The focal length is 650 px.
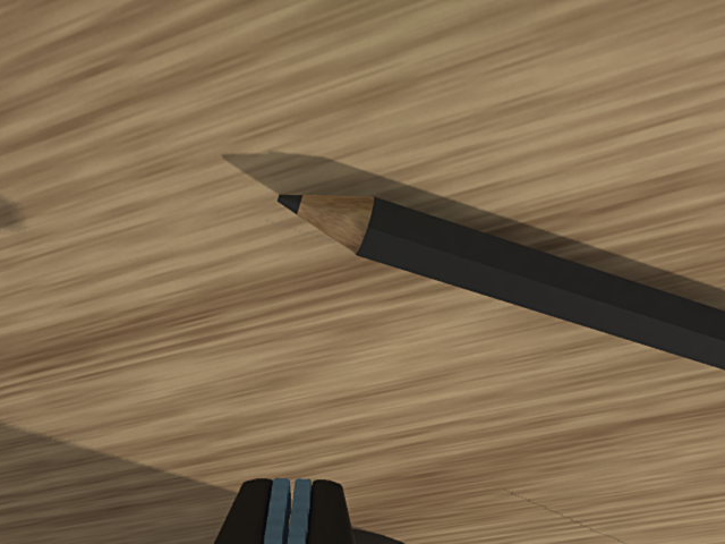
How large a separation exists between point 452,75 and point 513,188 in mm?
21

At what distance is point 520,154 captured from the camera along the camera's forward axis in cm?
9.7

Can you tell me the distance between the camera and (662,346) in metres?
0.10

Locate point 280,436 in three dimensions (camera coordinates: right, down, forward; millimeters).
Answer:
(-17, 35, 138)

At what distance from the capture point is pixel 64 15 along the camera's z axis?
8.9 centimetres

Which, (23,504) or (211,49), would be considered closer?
(211,49)

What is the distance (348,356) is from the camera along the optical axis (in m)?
0.12

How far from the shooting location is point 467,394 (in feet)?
0.42

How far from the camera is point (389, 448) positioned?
13.8 centimetres

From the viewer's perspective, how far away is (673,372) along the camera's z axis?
4.75 inches

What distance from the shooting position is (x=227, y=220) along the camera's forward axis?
0.11 m

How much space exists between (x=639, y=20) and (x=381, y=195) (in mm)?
43

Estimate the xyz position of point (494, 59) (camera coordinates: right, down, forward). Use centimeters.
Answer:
(1.8, -2.9, 8.9)

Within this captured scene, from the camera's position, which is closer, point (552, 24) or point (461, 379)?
point (552, 24)

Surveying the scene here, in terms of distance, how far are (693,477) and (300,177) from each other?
0.346 ft

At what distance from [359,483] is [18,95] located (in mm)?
102

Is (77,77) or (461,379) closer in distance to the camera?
(77,77)
